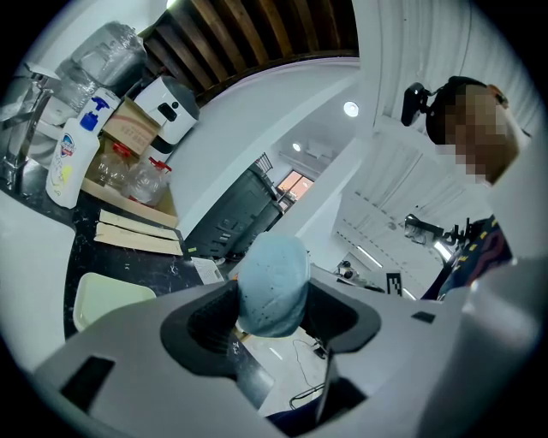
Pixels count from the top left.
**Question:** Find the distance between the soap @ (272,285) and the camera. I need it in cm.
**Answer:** About 7.5 cm.

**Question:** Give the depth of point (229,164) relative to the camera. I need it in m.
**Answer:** About 0.600 m.

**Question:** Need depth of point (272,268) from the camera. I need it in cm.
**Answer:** About 8.0 cm.

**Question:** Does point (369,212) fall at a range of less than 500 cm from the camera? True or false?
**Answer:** True.

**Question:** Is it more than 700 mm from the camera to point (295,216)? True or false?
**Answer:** True.

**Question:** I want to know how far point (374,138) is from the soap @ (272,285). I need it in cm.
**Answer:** About 213.7 cm.

